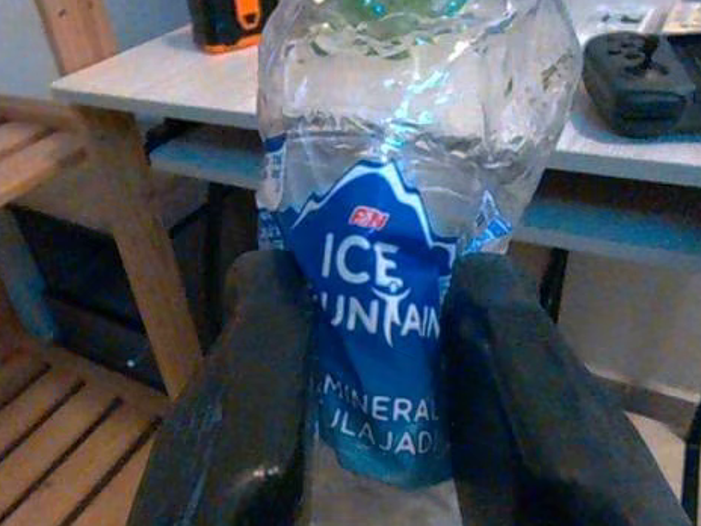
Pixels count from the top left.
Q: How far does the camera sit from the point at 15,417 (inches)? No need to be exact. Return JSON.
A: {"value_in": 36}
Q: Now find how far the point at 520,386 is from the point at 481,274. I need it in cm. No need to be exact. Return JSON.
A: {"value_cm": 2}
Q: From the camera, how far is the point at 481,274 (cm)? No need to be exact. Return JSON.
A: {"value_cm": 8}
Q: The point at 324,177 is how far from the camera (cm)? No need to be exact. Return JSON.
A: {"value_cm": 8}
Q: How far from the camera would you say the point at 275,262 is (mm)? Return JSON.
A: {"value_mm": 81}
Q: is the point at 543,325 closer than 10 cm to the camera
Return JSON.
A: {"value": true}
